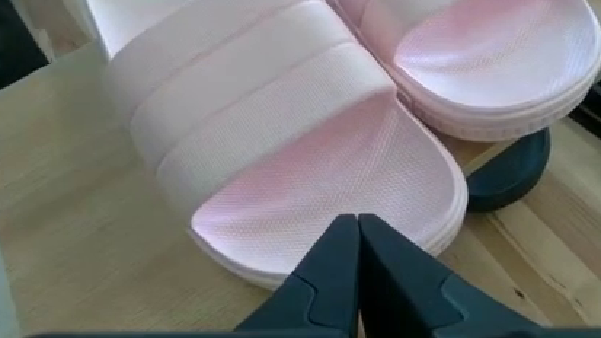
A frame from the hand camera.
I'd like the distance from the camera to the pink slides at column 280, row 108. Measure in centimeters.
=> Maybe 16.7 centimeters.
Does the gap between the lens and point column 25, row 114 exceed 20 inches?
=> No
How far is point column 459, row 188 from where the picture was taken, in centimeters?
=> 18.0 centimeters or so.
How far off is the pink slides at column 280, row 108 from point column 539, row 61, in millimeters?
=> I'd say 107 millimeters.
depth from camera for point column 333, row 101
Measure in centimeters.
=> It's about 16.6 centimeters away.
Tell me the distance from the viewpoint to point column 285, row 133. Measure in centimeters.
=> It's about 16.5 centimeters away.
